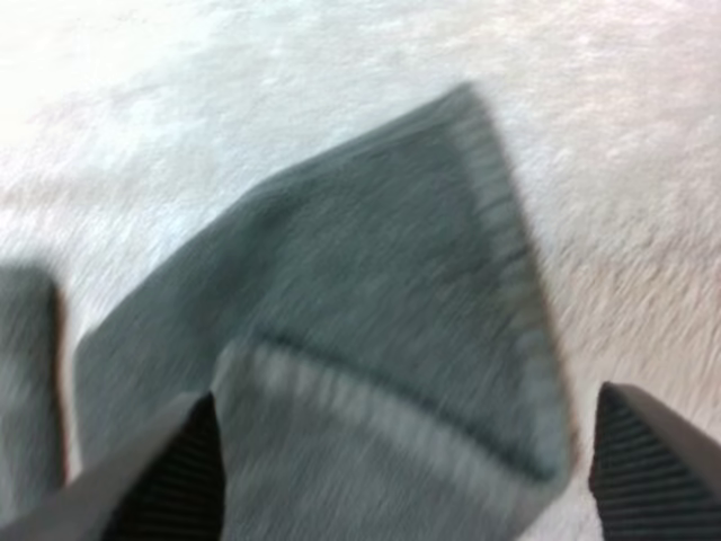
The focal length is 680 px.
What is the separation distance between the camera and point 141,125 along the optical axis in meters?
0.337

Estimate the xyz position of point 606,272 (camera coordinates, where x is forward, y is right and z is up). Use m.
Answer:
(0.213, 0.074, 0.003)

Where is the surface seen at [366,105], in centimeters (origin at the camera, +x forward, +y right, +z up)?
(26.6, -0.1, 6.8)

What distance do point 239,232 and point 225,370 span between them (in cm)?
5.6

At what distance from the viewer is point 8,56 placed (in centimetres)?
40.1

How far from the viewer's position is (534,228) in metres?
0.227

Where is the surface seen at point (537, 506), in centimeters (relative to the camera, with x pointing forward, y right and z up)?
(22.7, 5.6, -7.4)

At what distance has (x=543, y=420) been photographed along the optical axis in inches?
8.92

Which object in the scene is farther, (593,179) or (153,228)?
(153,228)

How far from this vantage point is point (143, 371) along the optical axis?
304mm

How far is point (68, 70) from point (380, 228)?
22.0 centimetres

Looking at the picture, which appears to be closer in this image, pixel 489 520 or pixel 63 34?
pixel 489 520

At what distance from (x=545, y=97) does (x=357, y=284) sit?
92 mm

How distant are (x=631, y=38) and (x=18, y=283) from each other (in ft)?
1.051

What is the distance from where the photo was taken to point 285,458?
265 millimetres

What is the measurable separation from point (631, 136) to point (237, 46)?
0.177m

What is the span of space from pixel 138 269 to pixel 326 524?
157 mm

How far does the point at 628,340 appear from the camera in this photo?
21.0cm

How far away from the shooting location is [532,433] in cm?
22.8

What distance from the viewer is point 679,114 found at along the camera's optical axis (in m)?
0.204

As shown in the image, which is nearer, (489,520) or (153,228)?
(489,520)
